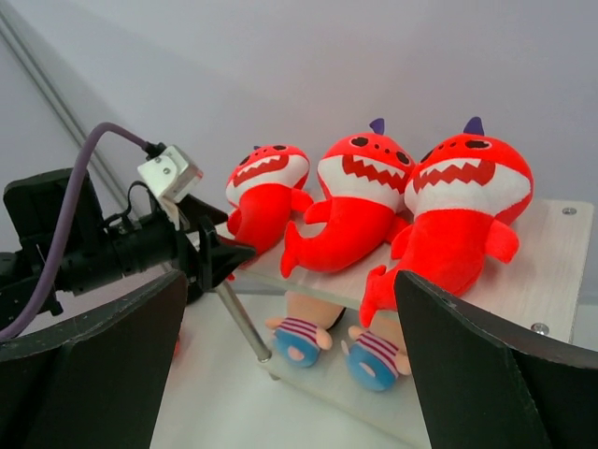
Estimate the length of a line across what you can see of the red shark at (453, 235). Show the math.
Actual size ≈ 9.0 cm
Opposite edges: (414, 219), (511, 259)
Size in pixels = sqrt((511 - 414)^2 + (259 - 219)^2) = 105 px
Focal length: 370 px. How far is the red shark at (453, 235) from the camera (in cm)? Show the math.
Depth = focal length * actual size / size in pixels = 370 * 9.0 / 105 = 31.7 cm
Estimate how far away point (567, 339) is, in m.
0.268
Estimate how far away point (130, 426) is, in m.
0.100
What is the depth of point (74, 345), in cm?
7.5
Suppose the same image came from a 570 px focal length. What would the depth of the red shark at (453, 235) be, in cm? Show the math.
Depth = focal length * actual size / size in pixels = 570 * 9.0 / 105 = 48.9 cm
